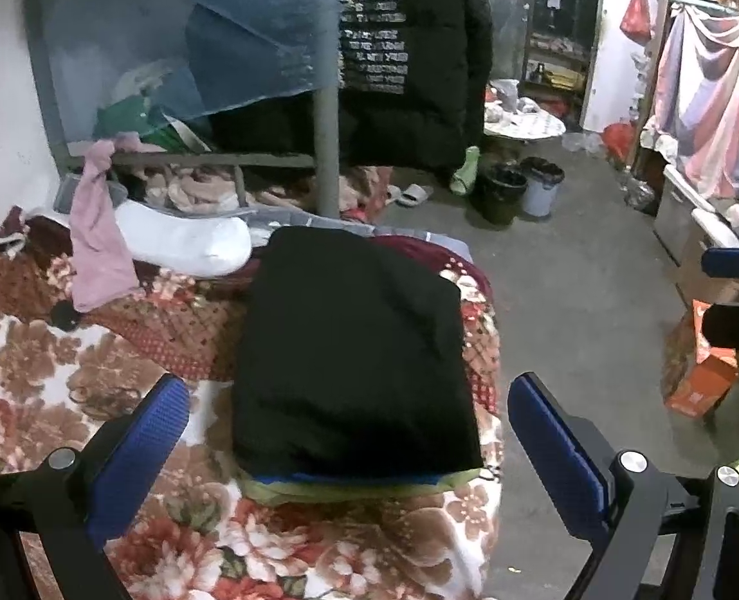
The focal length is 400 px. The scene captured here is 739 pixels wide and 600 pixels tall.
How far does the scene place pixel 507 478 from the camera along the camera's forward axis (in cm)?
112.1

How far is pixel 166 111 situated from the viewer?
0.776m

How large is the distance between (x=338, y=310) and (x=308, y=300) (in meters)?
0.041

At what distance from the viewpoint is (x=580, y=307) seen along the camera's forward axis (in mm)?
1645

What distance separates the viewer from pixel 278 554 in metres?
0.432

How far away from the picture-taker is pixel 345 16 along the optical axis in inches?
26.15

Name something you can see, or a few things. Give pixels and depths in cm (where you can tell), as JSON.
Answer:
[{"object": "orange box", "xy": [701, 364]}, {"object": "pink cloth", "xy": [100, 229], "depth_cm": 79.6}, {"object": "folded black garment", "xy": [349, 353], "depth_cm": 44.2}, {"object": "floral bedspread", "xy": [18, 411]}, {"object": "black jacket", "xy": [405, 24], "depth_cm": 63.2}, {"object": "white pillow", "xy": [185, 235], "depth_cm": 80.9}]

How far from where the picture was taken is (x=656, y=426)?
1162 mm

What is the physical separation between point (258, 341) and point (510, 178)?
2.031 meters

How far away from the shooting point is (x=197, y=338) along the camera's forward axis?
698mm

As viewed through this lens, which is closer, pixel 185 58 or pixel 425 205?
pixel 185 58

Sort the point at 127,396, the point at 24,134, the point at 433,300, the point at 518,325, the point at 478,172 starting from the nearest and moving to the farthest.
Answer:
the point at 433,300, the point at 127,396, the point at 24,134, the point at 518,325, the point at 478,172

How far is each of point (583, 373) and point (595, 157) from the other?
259.8 centimetres

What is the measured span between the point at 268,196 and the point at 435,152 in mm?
407

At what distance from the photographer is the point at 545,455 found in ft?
0.298

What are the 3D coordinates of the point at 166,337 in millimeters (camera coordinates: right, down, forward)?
(-395, 80, 700)

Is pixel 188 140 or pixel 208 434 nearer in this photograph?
pixel 208 434

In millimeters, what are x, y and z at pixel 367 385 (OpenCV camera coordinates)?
(-2, 92, 419)
